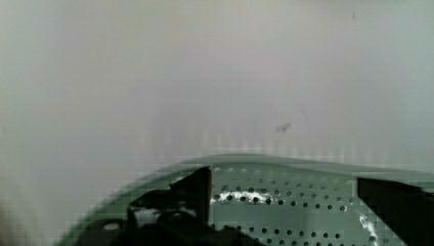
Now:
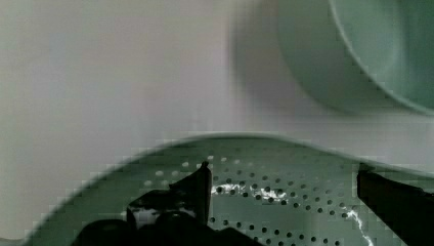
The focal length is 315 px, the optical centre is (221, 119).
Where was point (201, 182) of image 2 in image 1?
on the gripper
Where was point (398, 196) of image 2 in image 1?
on the gripper
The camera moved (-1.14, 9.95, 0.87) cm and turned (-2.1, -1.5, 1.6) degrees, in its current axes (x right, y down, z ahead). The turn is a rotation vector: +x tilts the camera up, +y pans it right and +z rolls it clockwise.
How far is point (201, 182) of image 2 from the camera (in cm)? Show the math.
Same point in image 1: it moves with the camera, so can't triangulate
Depth ≈ 13.6 cm
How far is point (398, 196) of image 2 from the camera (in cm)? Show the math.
Same point in image 1: it moves with the camera, so can't triangulate
Depth ≈ 13.5 cm
